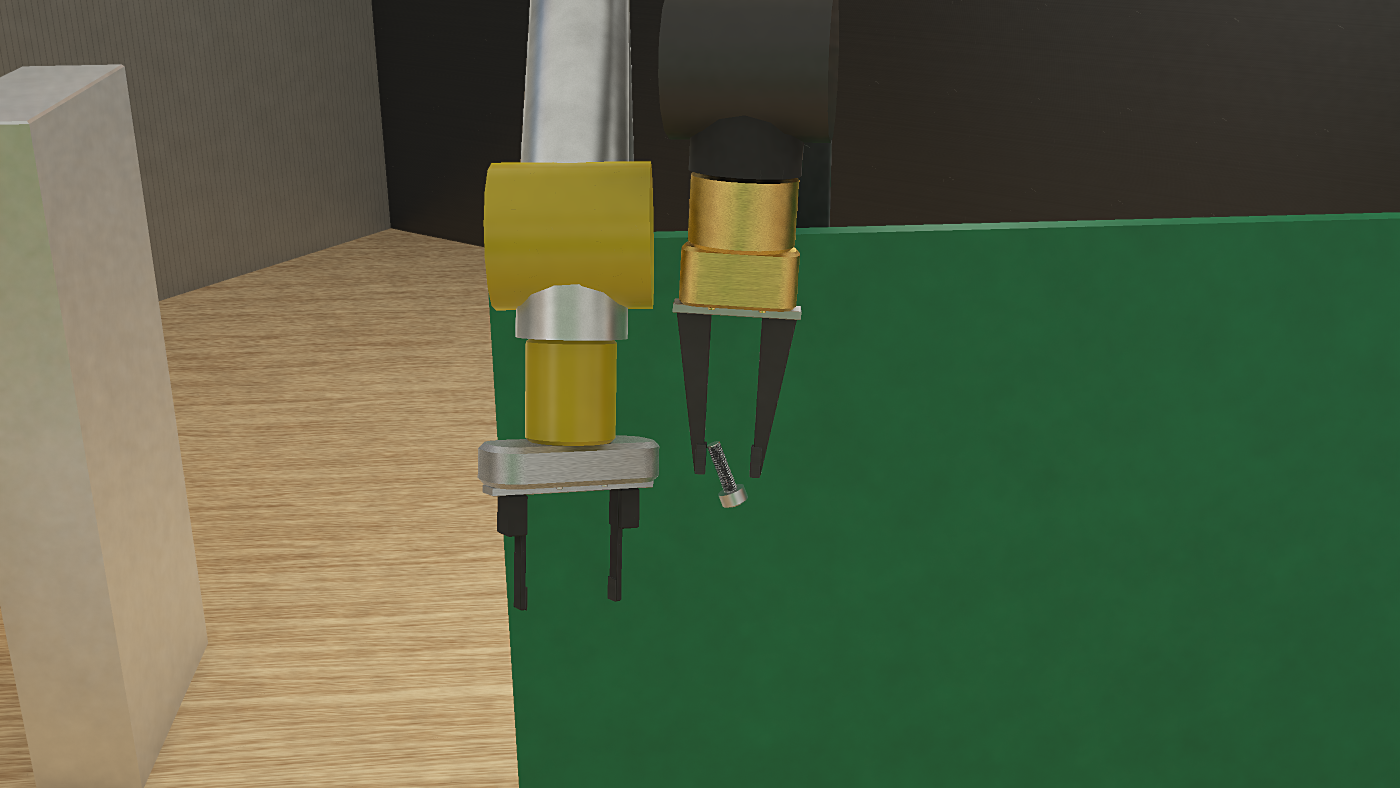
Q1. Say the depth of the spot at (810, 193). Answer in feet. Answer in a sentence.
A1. The camera's distance to the spot at (810, 193) comes out to 4.6 ft.

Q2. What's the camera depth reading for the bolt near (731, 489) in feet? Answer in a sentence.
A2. The distance between the lens and the bolt near (731, 489) is 3.5 ft.

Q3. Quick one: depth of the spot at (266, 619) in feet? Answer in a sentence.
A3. From where the picture was taken, the spot at (266, 619) is about 11.0 ft away.

